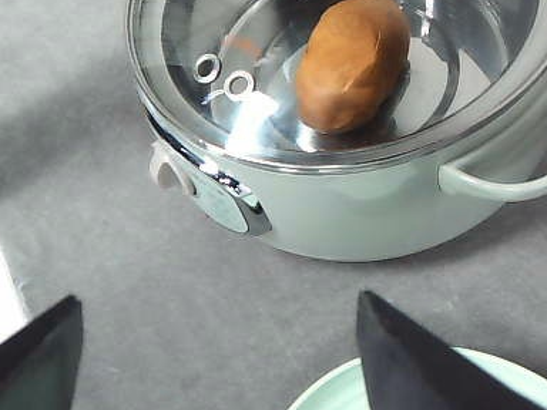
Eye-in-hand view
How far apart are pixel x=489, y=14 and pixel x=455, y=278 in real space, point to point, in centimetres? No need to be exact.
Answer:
16 cm.
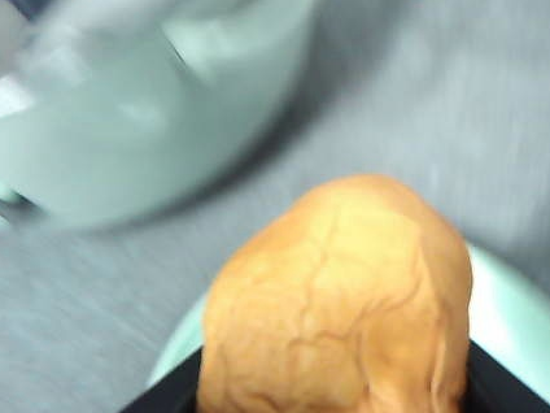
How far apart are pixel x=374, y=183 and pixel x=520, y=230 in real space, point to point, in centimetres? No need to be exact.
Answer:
20 cm.
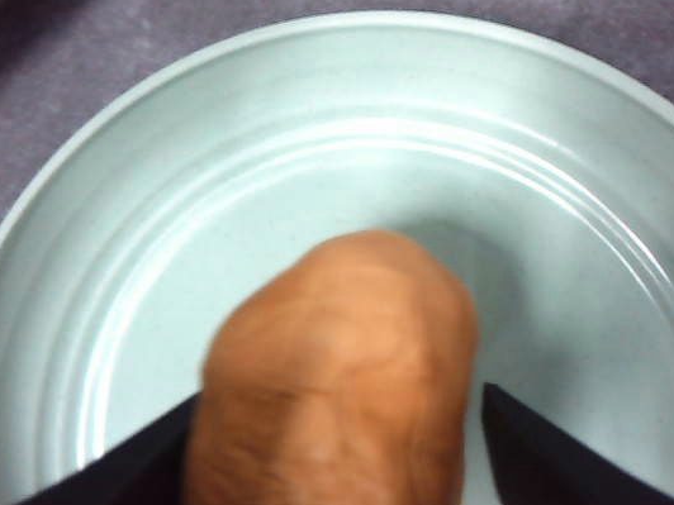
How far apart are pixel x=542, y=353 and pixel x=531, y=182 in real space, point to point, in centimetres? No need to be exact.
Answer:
4 cm.
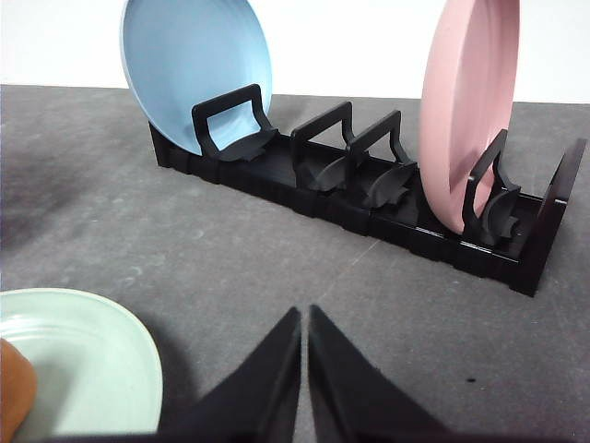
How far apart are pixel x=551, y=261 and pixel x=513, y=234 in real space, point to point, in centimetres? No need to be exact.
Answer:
3 cm.
